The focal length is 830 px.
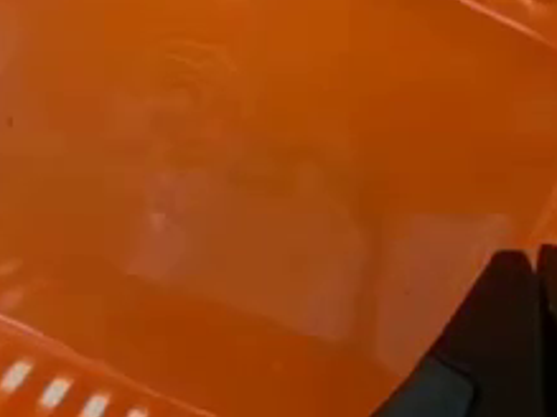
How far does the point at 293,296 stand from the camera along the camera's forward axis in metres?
0.155

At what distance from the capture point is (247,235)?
0.153 metres

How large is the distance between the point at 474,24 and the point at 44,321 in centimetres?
9.6

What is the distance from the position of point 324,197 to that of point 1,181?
0.057 m

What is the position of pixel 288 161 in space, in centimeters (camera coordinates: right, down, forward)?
(0.2, -0.8, 14.7)

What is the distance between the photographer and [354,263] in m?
0.151

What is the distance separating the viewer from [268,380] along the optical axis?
161 mm

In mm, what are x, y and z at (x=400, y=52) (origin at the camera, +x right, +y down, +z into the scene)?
(21, -26, 137)

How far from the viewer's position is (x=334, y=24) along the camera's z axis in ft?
0.450

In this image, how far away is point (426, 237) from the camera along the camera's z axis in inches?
5.78

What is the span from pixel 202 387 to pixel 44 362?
0.095ft

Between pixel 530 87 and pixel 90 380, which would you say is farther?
pixel 90 380

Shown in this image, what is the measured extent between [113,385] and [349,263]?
1.99 inches

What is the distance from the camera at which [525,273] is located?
9.3cm

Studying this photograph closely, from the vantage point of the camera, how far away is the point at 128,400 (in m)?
0.164

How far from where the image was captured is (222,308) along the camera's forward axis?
0.158m

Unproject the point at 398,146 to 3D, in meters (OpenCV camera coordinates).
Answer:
(0.021, -0.011, 0.142)

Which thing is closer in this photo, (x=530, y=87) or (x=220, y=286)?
(x=530, y=87)

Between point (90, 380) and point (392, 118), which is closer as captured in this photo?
point (392, 118)
